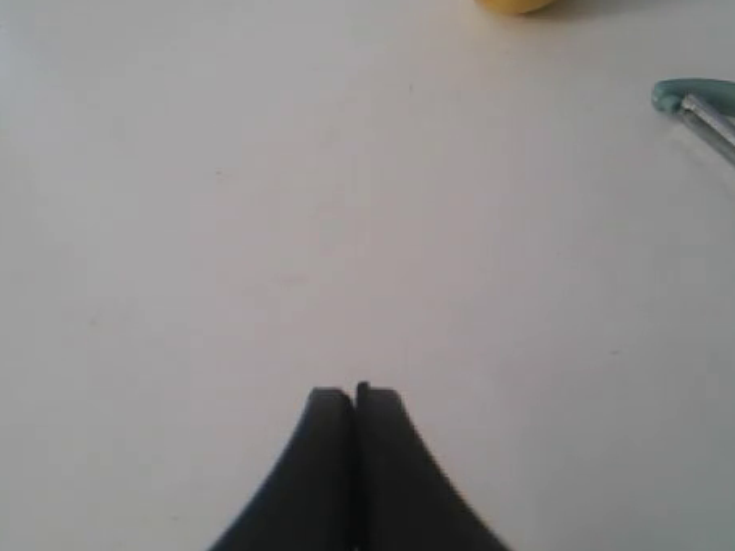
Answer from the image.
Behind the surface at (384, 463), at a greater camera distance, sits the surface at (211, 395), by 0.161 m.
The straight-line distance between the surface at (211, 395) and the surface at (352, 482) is 0.170 m.
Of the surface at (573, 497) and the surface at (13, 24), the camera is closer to the surface at (573, 497).
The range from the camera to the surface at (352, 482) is 0.092 m.
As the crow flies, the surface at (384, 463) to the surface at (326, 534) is 0.015 m.
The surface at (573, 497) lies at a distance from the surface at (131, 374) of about 0.144 m.
